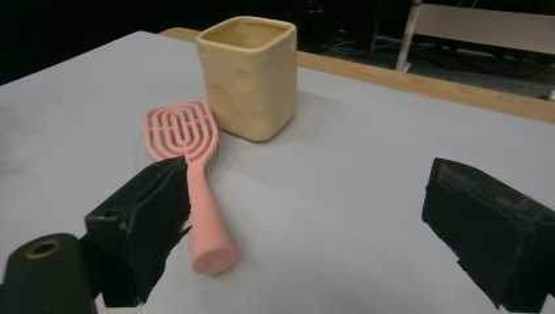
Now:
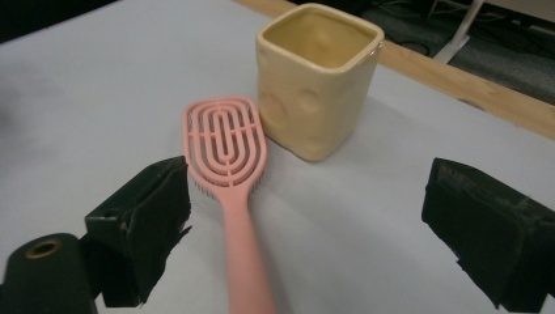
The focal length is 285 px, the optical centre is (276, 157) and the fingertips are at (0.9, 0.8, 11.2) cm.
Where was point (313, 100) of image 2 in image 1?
[247, 78]
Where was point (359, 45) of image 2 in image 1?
[276, 35]
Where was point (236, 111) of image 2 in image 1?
[190, 109]
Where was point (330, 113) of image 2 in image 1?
[262, 88]
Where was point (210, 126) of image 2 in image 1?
[168, 122]
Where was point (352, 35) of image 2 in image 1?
[274, 33]
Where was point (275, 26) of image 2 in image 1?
[212, 32]
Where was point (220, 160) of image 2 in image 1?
[178, 144]
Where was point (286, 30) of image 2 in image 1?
[222, 37]
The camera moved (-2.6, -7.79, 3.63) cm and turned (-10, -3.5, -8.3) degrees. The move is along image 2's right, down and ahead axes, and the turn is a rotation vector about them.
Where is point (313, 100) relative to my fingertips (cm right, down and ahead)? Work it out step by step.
Same point in image 1: (247, 78)
Lens distortion: small
With the camera's turn undone = (247, 78) rotated by (10, 3.5, 8.3) degrees = (279, 19)
Parallax in y = 19 - 100 = -81 px
Pixels from centre = 19 - 157 = -138 px
Depth = (focal length * move down - pixels from centre * move ahead) / parallax = (285 * (-7.79) - (-138) * 3.63) / (-81) = (-2220.15 - (-500.94)) / (-81) = -1719.21 / (-81) = 21.2 cm
Right of the camera = (x - centre x) * depth / focal length = (313 - 276) * 21.2 / 285 = 2.8 cm
Down from the camera = (y - centre y) * depth / focal length = (100 - 157) * 21.2 / 285 = -4.2 cm
Offset = (right, down, depth) - fingertips = (2.8, -4.2, 21.2) - (0.9, 0.8, 11.2) = (1.9, -5.0, 10.0) cm
Between the fingers? no
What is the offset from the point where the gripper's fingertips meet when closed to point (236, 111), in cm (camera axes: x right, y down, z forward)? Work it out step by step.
Same point in image 1: (190, 109)
Lens distortion: small
With the camera's turn undone = (190, 109) rotated by (10, 3.5, 8.3) degrees = (217, 46)
Parallax in y = 46 - 111 = -65 px
Pixels from centre = 46 - 157 = -111 px
Depth = (focal length * move down - pixels from centre * move ahead) / parallax = (285 * (-7.79) - (-111) * 3.63) / (-65) = (-2220.15 - (-402.93)) / (-65) = -1817.22 / (-65) = 28.0 cm
Right of the camera = (x - centre x) * depth / focal length = (236 - 276) * 28.0 / 285 = -3.9 cm
Down from the camera = (y - centre y) * depth / focal length = (111 - 157) * 28.0 / 285 = -4.5 cm
Offset = (right, down, depth) - fingertips = (-3.9, -4.5, 28.0) - (0.9, 0.8, 11.2) = (-4.8, -5.3, 16.8) cm
Between the fingers? no
